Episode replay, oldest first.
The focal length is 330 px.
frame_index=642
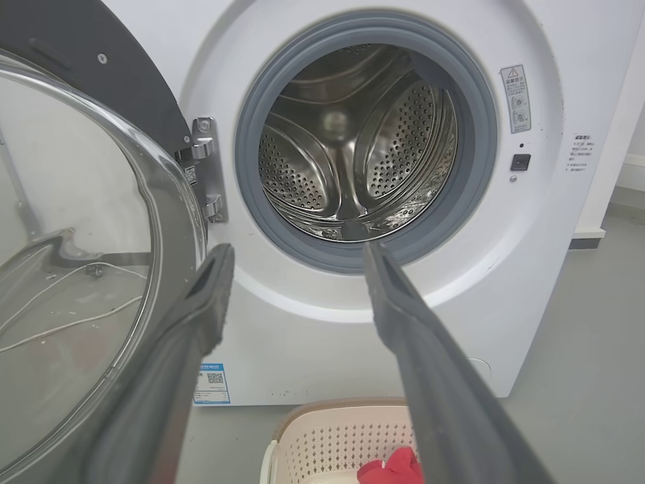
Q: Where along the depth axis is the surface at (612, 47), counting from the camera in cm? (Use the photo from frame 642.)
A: The camera is 36.6 cm from the surface at (612, 47).
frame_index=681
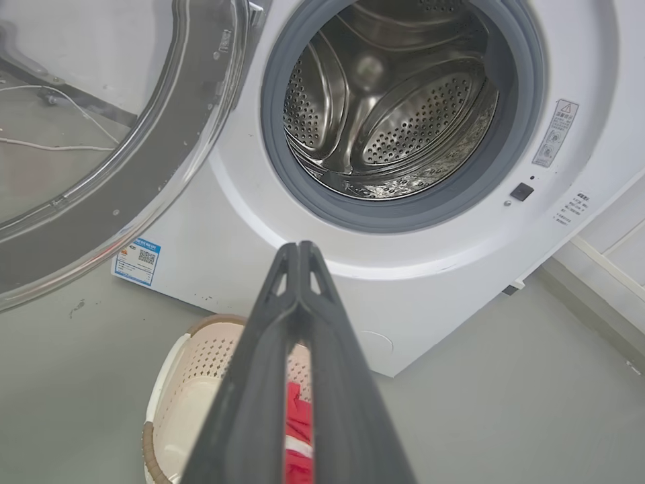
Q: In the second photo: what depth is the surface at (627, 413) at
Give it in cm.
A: Roughly 110.6 cm from the viewpoint.
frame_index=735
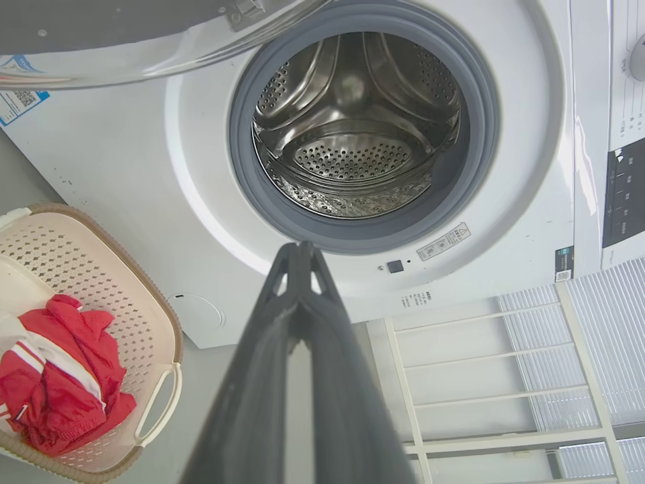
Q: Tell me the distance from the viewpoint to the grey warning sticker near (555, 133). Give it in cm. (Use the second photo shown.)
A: Around 41.5 cm.
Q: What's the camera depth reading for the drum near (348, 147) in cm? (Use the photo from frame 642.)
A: 80.4 cm, roughly.
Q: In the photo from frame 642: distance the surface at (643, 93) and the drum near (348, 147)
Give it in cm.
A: Roughly 93.2 cm.
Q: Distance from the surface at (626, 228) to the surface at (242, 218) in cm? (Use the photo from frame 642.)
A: I get 160.0 cm.
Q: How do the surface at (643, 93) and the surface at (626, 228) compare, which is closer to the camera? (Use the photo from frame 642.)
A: The closer one is the surface at (643, 93).
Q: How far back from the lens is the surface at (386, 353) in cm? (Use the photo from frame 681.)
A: The surface at (386, 353) sits about 67.6 cm away.
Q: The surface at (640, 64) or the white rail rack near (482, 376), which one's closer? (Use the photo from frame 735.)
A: That would be the surface at (640, 64).
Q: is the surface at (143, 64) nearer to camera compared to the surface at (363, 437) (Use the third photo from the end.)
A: Yep.
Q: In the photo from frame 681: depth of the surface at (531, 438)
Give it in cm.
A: I'd say 82.7 cm.
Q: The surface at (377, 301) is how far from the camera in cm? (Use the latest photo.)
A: I'd estimate 57.4 cm.
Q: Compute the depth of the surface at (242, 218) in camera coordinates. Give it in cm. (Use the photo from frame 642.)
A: That's 46.4 cm.
